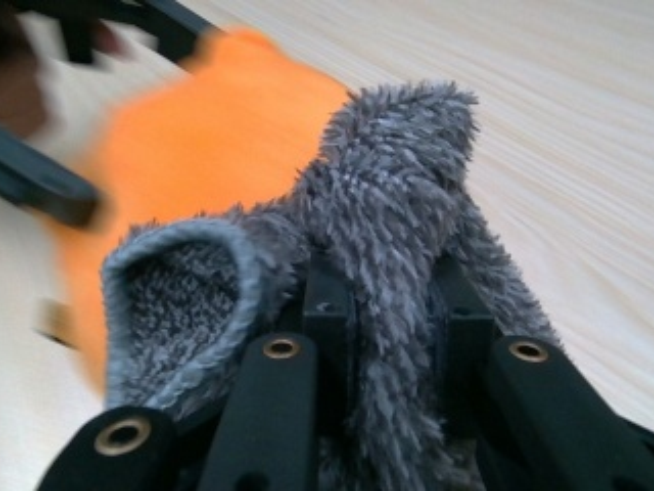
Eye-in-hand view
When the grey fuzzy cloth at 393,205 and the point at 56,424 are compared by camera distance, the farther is the point at 56,424.
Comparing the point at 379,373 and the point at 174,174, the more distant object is the point at 174,174.
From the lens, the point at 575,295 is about 19.2 centimetres away.
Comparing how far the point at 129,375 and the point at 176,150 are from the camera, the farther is the point at 176,150.
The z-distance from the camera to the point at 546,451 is 4.9 centimetres.
